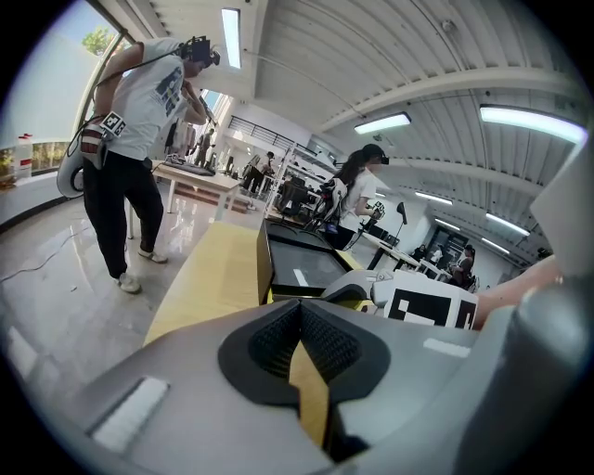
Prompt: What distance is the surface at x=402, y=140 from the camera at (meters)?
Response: 9.799 meters

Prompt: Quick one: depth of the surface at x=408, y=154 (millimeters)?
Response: 11149 millimeters

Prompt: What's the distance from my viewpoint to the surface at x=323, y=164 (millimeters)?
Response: 12724 millimeters

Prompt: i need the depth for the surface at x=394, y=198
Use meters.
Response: 20.316 meters

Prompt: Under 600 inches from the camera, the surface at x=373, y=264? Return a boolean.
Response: true

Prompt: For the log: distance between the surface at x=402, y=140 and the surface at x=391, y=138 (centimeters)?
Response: 106.8 centimeters

